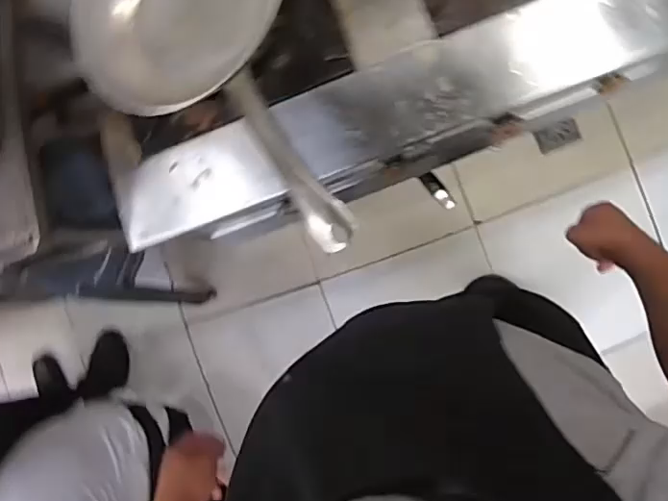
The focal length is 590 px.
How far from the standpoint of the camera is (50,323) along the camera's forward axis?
1691 mm

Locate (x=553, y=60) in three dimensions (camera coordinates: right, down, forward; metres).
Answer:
(0.249, -0.212, 0.613)

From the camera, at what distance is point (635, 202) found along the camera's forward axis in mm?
1274

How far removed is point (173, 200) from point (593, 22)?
0.554m

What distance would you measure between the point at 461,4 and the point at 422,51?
2.71 inches

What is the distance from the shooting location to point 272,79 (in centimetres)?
68.5

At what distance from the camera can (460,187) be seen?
1371 millimetres

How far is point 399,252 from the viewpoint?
1440 mm

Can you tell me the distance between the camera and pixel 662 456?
212 mm

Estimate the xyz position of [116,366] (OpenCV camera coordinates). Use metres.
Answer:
(-0.627, 0.356, 1.615)

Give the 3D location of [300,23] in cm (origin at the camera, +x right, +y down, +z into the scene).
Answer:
(-4.4, -26.7, 66.6)

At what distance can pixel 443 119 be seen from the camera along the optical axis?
644 mm

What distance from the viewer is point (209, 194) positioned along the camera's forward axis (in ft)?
2.348

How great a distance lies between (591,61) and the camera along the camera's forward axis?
0.607m
